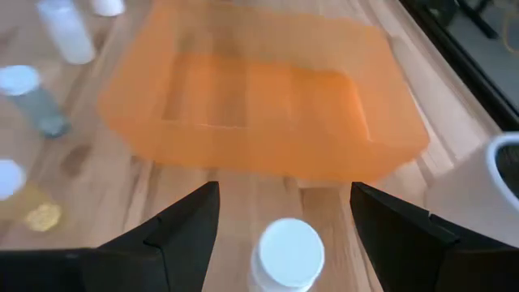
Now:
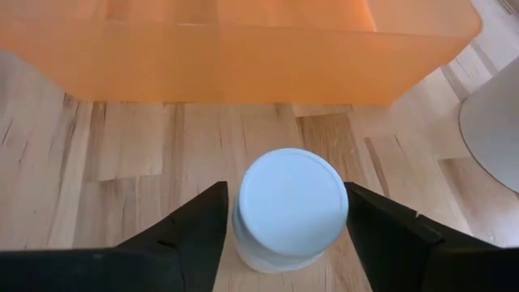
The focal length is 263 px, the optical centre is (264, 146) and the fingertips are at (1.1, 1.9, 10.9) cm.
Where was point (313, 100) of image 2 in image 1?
[313, 176]
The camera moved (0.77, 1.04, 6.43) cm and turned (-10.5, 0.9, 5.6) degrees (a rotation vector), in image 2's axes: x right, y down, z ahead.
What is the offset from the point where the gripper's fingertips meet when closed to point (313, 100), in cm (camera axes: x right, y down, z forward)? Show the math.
In image 1: (313, 176)
Lens distortion: small
Corrected for the turn = (313, 176) rotated by (10.5, -0.9, -5.6) degrees = (309, 123)
Parallax in y = 123 - 100 = 23 px
Pixels from centre = 123 - 146 = -23 px
Depth = (focal length × move down - pixels from centre × move ahead) / parallax = (263 × 1.04 - (-23) × 6.43) / 23 = (273.52 - (-147.89)) / 23 = 421.41 / 23 = 18.3 cm
Right of the camera = (x - centre x) × depth / focal length = (313 - 264) × 18.3 / 263 = 3.4 cm
Down from the camera = (y - centre y) × depth / focal length = (100 - 146) × 18.3 / 263 = -3.2 cm
From the fingertips = (right, down, depth) - fingertips = (3.4, -3.2, 18.3) - (1.1, 1.9, 10.9) = (2.3, -5.1, 7.4) cm
If I closed now, would that point be between the fingertips? no
